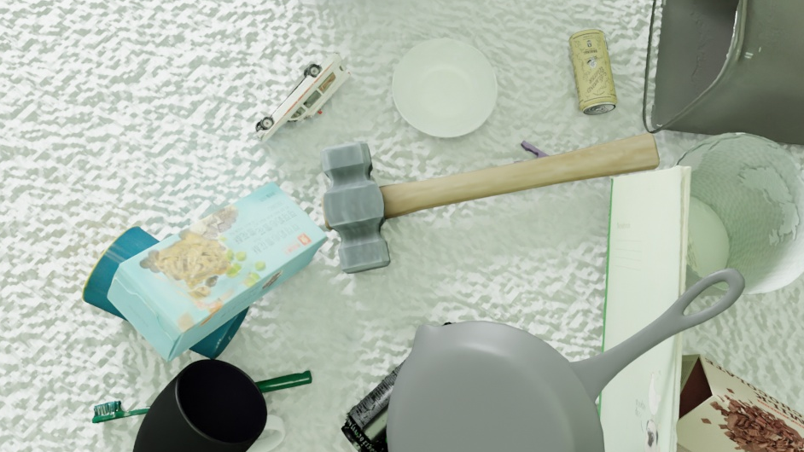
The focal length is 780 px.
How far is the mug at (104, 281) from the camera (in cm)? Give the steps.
Edges: (100, 257), (232, 340)
Physical span ≈ 13.7 cm
Span in pixels = √((232 − 100)² + (340 − 257)²) = 156 px
Depth = focal length × physical span / span in pixels = 780 × 13.7 / 156 = 68.5 cm
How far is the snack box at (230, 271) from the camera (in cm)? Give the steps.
Edges: (131, 324), (298, 205)
Physical span ≈ 17.5 cm
Span in pixels = √((298 − 131)² + (324 − 205)²) = 205 px
Depth = focal length × physical span / span in pixels = 780 × 17.5 / 205 = 66.6 cm
